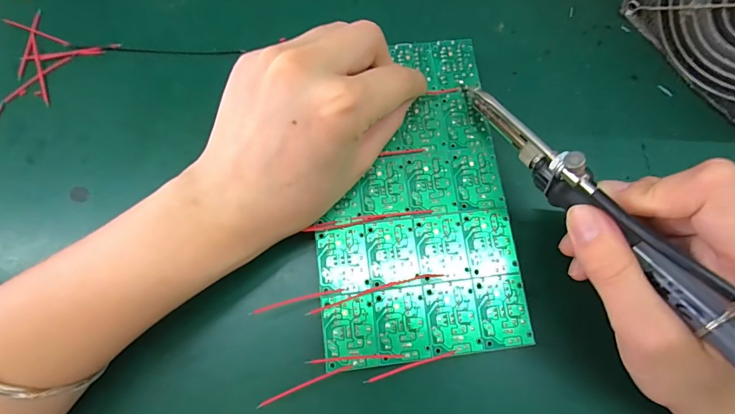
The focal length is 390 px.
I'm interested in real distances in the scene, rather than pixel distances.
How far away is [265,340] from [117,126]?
15.1cm

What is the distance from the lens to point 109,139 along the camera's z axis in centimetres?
22.9

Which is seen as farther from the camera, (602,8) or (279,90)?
(602,8)

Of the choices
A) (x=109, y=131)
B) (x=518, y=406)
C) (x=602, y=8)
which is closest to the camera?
(x=518, y=406)

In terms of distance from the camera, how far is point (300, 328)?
20.9 cm

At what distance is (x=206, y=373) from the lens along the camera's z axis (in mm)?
204

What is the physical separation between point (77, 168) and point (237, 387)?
0.150m

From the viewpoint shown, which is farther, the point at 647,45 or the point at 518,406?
the point at 647,45

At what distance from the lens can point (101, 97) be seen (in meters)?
0.235

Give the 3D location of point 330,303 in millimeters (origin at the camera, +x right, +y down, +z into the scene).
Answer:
(-18, 48, 194)

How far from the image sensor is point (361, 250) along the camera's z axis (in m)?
0.201

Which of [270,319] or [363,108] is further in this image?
[270,319]

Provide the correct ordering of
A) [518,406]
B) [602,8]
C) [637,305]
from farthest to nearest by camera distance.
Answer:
1. [602,8]
2. [518,406]
3. [637,305]

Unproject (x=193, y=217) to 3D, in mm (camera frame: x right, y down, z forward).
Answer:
(-73, 4, 167)

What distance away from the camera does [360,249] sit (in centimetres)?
20.2

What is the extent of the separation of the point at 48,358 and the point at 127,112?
0.141 m

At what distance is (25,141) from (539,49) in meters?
0.314

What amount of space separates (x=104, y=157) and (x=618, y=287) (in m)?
0.265

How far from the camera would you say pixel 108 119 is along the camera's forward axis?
0.764 feet

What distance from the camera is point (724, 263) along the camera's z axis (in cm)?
13.5

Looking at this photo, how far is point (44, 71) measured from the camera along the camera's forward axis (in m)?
0.237

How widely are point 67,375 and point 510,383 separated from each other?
199 mm

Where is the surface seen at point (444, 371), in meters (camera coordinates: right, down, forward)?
(0.039, 0.083, 0.198)
